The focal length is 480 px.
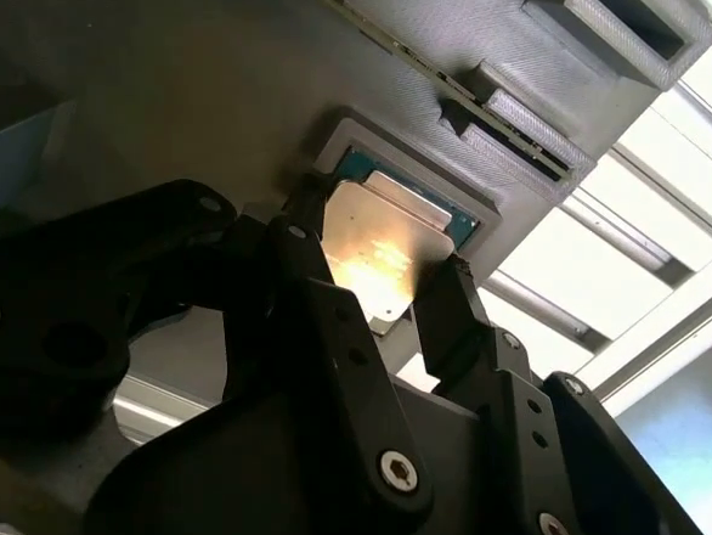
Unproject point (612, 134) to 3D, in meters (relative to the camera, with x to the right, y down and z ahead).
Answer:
(0.077, -0.040, 0.143)

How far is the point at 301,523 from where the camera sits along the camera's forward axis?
61 millimetres

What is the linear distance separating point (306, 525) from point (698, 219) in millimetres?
172

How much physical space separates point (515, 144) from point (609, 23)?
3.2cm

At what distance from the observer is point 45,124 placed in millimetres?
135

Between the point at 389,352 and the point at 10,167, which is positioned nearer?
the point at 10,167

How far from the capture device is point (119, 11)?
0.124 m

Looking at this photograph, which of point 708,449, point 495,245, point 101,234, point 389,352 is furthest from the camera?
point 708,449

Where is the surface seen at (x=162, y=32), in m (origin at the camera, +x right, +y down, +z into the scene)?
(-0.052, -0.063, 0.127)

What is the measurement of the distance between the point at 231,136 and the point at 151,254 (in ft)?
0.213

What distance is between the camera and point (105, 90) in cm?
13.4

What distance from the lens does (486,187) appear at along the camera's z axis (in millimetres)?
151

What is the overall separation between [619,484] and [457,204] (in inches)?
3.31

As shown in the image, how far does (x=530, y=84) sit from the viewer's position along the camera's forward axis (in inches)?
5.28

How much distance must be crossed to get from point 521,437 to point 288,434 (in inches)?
1.58

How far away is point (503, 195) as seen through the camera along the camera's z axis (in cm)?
15.2

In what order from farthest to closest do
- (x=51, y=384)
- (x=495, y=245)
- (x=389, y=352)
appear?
(x=389, y=352), (x=495, y=245), (x=51, y=384)

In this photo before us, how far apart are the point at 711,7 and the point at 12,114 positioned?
0.190m

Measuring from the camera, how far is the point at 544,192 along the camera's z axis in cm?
13.0

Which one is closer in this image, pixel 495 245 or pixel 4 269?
pixel 4 269

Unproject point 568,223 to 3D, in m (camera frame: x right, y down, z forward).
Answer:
(0.074, -0.016, 0.167)

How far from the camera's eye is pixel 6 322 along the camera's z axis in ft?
0.200
